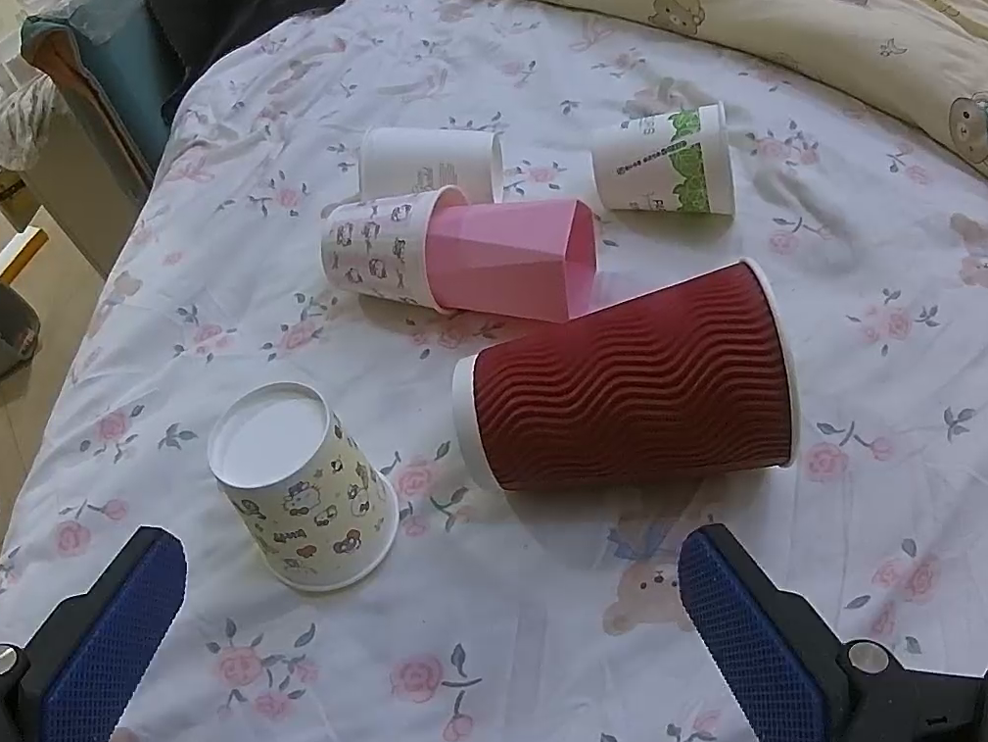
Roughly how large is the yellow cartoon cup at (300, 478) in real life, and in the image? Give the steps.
Actual span ≈ 9.5 cm
Endpoints: (249, 392), (360, 578)
Span in the image = √((360 - 249)² + (578 - 392)²) = 217 px
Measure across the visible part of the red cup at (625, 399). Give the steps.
Actual span ≈ 7.1 cm
Endpoints: (598, 310), (650, 481)
Span in the image = √((650 - 598)² + (481 - 310)²) = 179 px
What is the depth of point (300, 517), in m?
0.225
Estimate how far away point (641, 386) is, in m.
0.210
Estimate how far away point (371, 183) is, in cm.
36.2
